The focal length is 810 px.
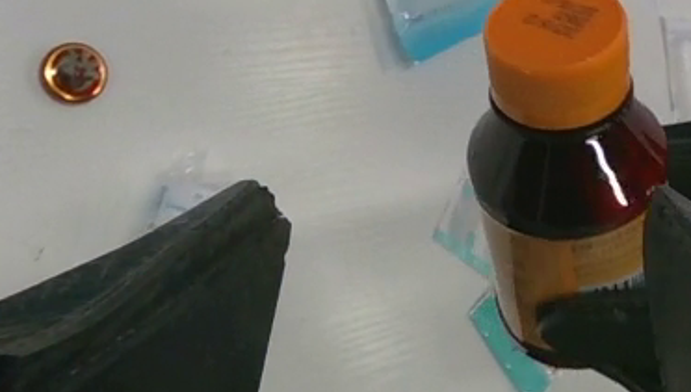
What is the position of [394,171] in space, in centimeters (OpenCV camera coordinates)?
(2.9, -1.4, 45.7)

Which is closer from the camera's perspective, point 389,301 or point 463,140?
point 389,301

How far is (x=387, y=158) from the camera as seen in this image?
45.5 centimetres

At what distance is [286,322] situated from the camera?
0.420 metres

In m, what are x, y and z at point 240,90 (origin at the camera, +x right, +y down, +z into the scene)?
(-0.050, -0.053, 0.408)

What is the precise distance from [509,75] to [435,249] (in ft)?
1.074

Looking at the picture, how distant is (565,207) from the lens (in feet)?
0.533

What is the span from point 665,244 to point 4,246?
0.293m

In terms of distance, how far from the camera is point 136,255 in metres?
0.112

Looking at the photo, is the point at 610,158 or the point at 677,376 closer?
the point at 677,376

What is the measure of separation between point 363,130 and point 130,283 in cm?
34.9

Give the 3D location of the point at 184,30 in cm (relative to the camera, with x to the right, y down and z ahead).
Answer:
(-7.4, -7.9, 39.2)

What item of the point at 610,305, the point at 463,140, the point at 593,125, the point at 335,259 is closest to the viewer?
the point at 593,125

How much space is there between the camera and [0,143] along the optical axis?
1.151ft

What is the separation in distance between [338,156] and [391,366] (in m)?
0.118

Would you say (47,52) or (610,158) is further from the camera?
(47,52)

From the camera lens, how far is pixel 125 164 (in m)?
0.377

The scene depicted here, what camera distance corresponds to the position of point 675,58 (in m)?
0.604

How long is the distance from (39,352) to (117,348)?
0.013 m

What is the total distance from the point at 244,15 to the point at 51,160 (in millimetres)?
113

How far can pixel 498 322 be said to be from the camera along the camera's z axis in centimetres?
49.4

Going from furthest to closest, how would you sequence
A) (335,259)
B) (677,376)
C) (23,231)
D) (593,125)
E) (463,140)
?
(463,140), (335,259), (23,231), (593,125), (677,376)

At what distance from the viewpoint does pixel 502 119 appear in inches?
6.37
